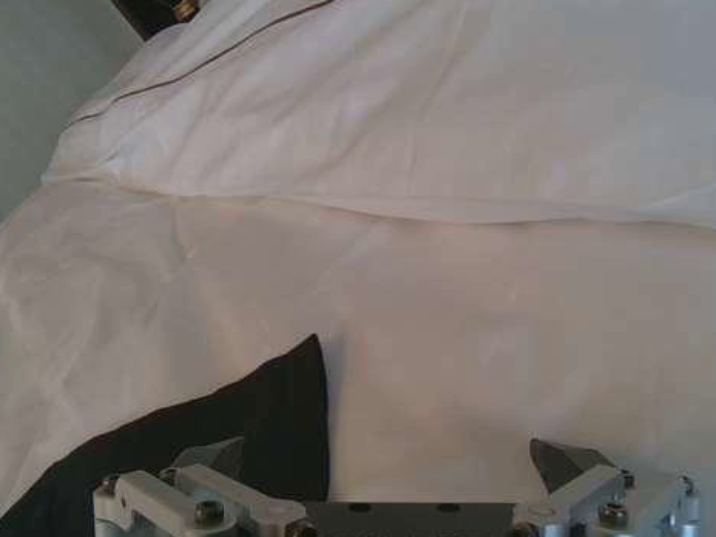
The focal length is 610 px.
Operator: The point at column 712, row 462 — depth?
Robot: roughly 16.9 cm
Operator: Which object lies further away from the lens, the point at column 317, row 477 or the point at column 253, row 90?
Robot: the point at column 253, row 90
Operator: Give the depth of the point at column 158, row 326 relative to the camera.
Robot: roughly 43.1 cm
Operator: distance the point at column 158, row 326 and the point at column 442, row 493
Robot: roughly 27.8 cm
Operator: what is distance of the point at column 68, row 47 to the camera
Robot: roughly 316.0 cm
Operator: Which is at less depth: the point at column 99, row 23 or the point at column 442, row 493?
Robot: the point at column 442, row 493
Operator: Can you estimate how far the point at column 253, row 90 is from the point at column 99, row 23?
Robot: roughly 321.6 cm
